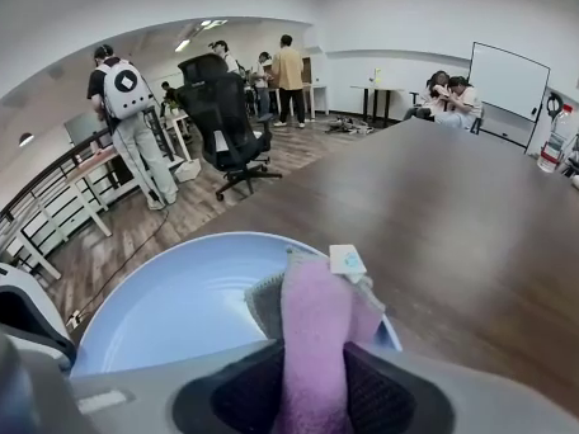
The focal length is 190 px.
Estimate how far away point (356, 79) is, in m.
3.369
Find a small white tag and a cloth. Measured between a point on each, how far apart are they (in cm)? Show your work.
Small white tag: pixel (349, 262), depth ≈ 11.6 cm
Cloth: pixel (314, 297), depth ≈ 10.6 cm
Offset in the image plane ≈ 2.9 cm
Depth offset = 11.6 - 10.6 = 1.0 cm
Straight-line distance = √(offset in the image plane² + depth offset²) = √(2.9² + 1.0²) = 3.1 cm
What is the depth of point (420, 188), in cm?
26.5
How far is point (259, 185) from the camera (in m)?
1.857
